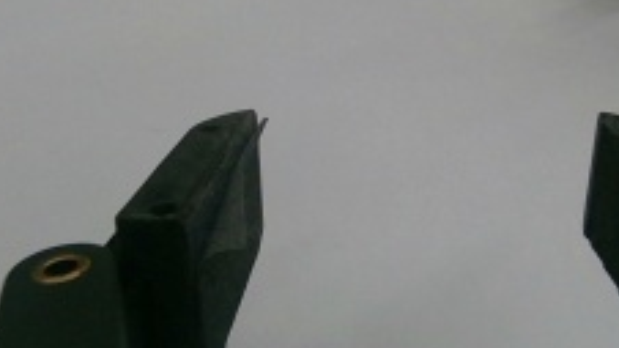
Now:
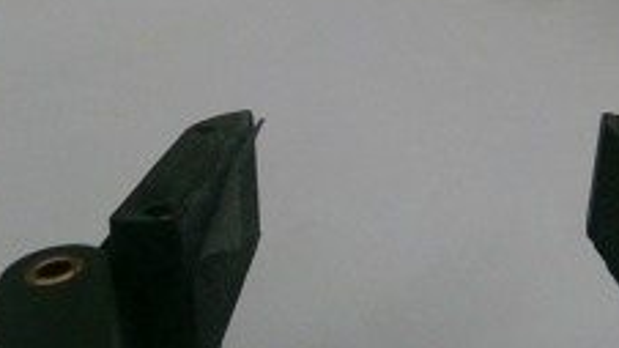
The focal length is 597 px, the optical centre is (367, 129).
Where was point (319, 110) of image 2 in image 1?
[348, 131]
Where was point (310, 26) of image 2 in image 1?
[341, 47]
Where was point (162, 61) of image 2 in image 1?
[197, 77]
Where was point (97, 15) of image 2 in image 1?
[134, 30]
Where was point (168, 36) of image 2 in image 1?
[203, 53]
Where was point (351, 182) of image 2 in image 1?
[379, 202]
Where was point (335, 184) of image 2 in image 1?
[363, 204]
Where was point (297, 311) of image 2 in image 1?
[325, 328]
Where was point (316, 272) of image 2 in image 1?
[344, 291]
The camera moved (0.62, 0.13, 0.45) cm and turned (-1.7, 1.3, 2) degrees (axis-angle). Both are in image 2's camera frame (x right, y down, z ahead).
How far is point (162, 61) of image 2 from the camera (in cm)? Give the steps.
Same point in image 1: (197, 77)
Lens distortion: small
Without the rotation = (197, 77) rotated by (1.7, -1.3, -2) degrees = (180, 65)
Shift in x = 180 - 162 = 18 px
Pixels from centre = 180 - 367 = -187 px
Depth = (focal length * move right - pixels from centre * move ahead) / shift = (597 * 0.62 - (-187) * 0.45) / 18 = (370.14 - (-84.15)) / 18 = 454.29 / 18 = 25.2 cm
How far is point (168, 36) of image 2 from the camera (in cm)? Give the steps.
Same point in image 1: (203, 53)
Lens distortion: small
Without the rotation = (203, 53) rotated by (1.7, -1.3, -2) degrees = (185, 40)
Shift in x = 185 - 168 = 17 px
Pixels from centre = 185 - 367 = -182 px
Depth = (focal length * move right - pixels from centre * move ahead) / shift = (597 * 0.62 - (-182) * 0.45) / 17 = (370.14 - (-81.9)) / 17 = 452.04 / 17 = 26.6 cm
